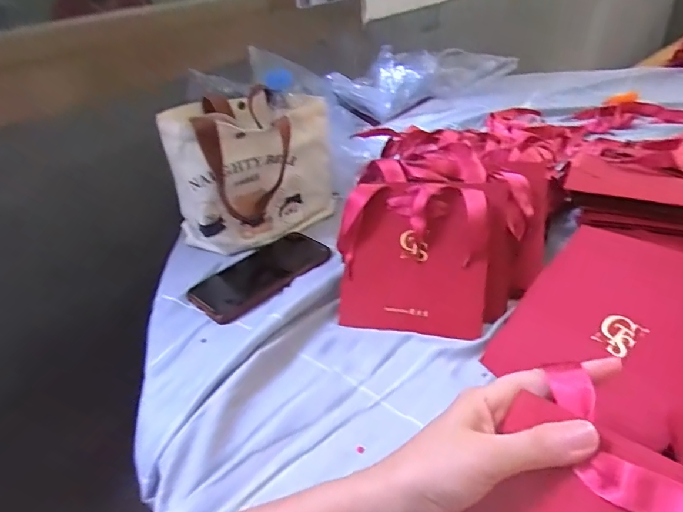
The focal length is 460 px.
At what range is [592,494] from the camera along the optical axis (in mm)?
225

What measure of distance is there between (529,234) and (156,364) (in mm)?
395

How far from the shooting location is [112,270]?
1252 mm

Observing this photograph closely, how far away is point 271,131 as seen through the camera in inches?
22.38

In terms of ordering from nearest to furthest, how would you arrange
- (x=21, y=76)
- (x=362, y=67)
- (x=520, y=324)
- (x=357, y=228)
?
(x=520, y=324)
(x=357, y=228)
(x=21, y=76)
(x=362, y=67)

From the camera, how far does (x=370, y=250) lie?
1.530 feet

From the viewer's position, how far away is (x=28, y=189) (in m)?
0.741

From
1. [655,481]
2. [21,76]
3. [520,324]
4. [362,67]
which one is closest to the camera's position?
[655,481]

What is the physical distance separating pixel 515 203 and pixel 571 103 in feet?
2.297

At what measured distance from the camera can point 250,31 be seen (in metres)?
0.868

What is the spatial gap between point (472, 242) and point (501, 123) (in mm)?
409

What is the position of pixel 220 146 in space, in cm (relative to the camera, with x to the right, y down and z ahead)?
(-13.6, -12.4, 51.8)

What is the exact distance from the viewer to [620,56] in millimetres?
2245

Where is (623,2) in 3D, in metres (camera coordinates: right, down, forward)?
(1.208, -1.090, 1.970)

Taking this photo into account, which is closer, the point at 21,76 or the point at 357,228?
the point at 357,228

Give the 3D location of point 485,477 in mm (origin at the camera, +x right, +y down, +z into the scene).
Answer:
(72, 111, 231)

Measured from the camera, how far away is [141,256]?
1.332 m

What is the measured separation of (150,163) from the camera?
3.826 feet

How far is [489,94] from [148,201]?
0.916 m

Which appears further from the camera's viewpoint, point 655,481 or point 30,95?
point 30,95

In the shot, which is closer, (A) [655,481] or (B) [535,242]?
(A) [655,481]

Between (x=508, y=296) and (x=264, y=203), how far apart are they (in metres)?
0.303

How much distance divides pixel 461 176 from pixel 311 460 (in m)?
0.311
